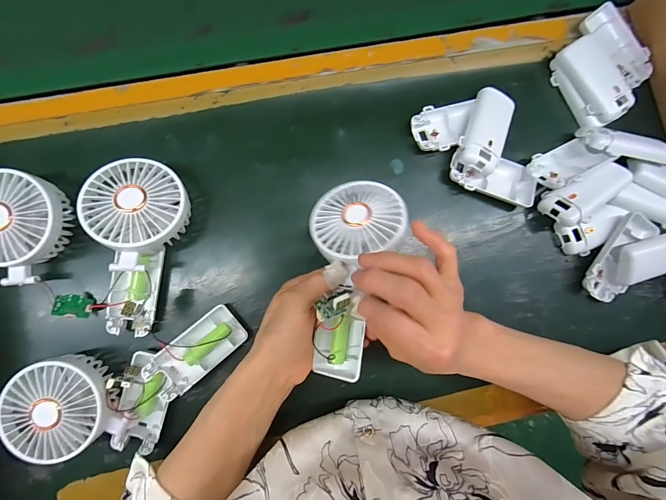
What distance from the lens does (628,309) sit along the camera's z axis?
1.218ft

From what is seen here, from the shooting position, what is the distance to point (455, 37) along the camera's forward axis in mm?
368

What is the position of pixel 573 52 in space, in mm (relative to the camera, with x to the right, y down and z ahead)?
(267, -219, 360)

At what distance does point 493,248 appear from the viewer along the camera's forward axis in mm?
360

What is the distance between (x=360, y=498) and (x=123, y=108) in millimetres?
424

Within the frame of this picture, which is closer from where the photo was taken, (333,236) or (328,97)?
(333,236)

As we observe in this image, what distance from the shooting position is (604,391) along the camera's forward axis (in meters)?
0.255

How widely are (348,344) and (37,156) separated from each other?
36.4cm

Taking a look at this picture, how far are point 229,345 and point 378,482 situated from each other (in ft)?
0.584

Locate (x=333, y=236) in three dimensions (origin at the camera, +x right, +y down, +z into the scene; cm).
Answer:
(0.1, -1.2, 28.9)

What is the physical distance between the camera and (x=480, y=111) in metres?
0.347

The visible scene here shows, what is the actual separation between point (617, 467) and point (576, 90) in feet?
1.216

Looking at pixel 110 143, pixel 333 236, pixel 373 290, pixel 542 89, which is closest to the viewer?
pixel 373 290

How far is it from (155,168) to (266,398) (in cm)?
23.0

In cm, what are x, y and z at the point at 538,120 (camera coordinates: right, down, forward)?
(24.6, -15.4, 38.8)

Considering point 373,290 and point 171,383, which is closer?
point 373,290

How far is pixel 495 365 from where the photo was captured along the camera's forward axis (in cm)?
26.5

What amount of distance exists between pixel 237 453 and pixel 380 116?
1.136 ft

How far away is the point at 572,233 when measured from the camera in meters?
0.350

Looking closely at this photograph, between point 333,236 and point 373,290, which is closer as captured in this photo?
point 373,290

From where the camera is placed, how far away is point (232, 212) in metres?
0.347

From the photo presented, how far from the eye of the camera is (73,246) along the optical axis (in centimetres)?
33.6

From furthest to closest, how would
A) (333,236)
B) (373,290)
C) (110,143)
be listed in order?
(110,143), (333,236), (373,290)
